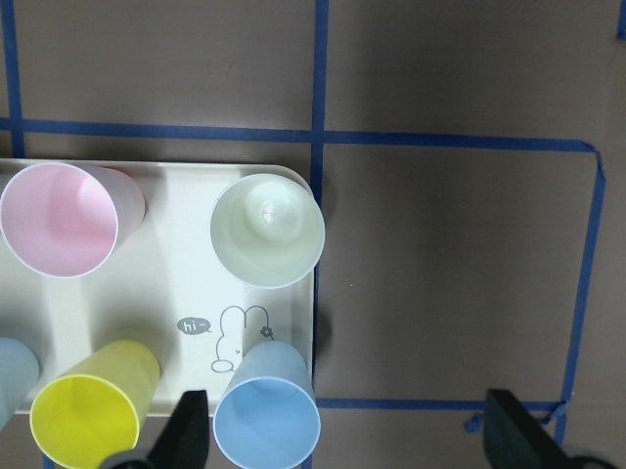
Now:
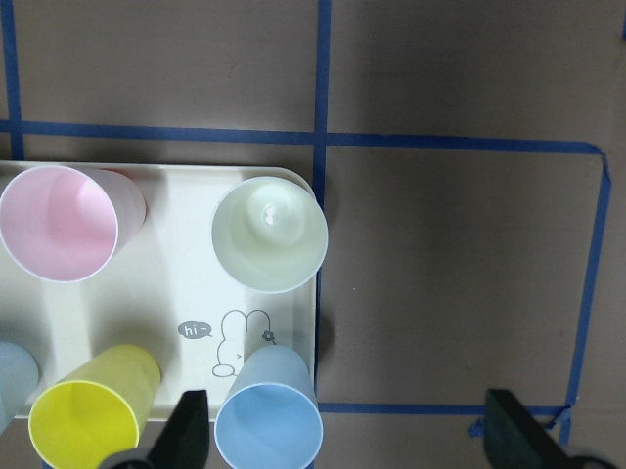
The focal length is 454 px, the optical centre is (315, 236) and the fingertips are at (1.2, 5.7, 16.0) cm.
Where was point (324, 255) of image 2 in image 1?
[321, 251]
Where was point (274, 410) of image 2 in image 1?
[272, 405]
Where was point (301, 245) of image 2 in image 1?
[299, 242]
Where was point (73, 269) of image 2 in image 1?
[73, 265]
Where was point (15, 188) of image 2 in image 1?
[16, 185]
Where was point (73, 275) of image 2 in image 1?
[73, 270]
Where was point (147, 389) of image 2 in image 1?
[147, 384]
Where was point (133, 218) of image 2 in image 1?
[133, 215]
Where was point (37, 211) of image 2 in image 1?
[38, 208]
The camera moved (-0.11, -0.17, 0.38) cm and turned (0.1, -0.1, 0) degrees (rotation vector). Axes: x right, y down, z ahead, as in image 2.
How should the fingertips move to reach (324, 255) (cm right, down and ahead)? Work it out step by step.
In image 1: (321, 251)
Lens distortion: small
With the camera's turn undone = (321, 251) rotated by (-0.1, 0.1, 0) degrees = (322, 252)
Shift in y = 252 − 255 = -3 px, too small to triangulate
Depth by eye ≈ 29.7 cm
Right of the camera = (x − centre x) × depth / focal length = (324 − 315) × 29.7 / 454 = 0.6 cm
Down from the camera = (y − centre y) × depth / focal length = (255 − 236) × 29.7 / 454 = 1.2 cm
Offset = (right, down, depth) − fingertips = (0.6, 1.2, 29.7) − (1.2, 5.7, 16.0) = (-0.6, -4.5, 13.7) cm
Between the fingers? no
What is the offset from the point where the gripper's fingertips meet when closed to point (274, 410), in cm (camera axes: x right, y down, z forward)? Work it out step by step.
In image 1: (272, 405)
Lens distortion: small
With the camera's turn undone = (272, 405) rotated by (-0.1, 0.1, 0) degrees = (273, 406)
Shift in y = 406 − 410 = -4 px, too small to triangulate
Depth by eye ≈ 38.9 cm
Right of the camera = (x − centre x) × depth / focal length = (274 − 315) × 38.9 / 454 = -3.5 cm
Down from the camera = (y − centre y) × depth / focal length = (410 − 236) × 38.9 / 454 = 14.9 cm
Offset = (right, down, depth) − fingertips = (-3.5, 14.9, 38.9) − (1.2, 5.7, 16.0) = (-4.7, 9.2, 22.9) cm
Between the fingers? no
